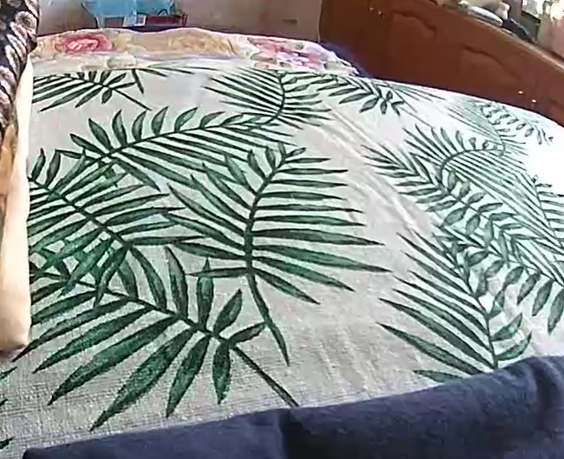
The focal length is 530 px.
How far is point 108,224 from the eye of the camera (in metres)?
0.188

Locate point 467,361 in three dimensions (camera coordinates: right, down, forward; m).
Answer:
(0.068, 0.042, 0.180)

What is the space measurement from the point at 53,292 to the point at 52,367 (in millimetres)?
30

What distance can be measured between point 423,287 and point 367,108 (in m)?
0.184

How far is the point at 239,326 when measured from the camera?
16.2 cm

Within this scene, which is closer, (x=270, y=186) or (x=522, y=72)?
(x=270, y=186)

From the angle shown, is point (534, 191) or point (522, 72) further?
point (522, 72)

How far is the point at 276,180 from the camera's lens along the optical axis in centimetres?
24.2

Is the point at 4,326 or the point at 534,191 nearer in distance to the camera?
the point at 4,326

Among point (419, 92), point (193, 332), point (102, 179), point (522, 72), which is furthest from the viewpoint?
point (522, 72)

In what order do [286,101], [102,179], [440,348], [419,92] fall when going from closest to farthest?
[440,348], [102,179], [286,101], [419,92]

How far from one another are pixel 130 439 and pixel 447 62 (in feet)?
5.990

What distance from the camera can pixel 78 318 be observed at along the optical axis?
0.148 m

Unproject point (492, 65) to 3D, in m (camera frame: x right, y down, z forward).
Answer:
(0.686, -0.547, 1.548)

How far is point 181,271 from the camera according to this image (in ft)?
0.579

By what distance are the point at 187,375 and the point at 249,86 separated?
0.757 ft

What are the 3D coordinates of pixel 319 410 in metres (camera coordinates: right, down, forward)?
(0.010, 0.041, 0.121)

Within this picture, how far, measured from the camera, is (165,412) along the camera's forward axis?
130 millimetres

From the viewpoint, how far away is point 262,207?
8.70 inches

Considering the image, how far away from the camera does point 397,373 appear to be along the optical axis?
0.543ft

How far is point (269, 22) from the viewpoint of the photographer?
2.080 m

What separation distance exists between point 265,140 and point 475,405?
18.1 centimetres

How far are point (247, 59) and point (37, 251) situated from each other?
3.874ft
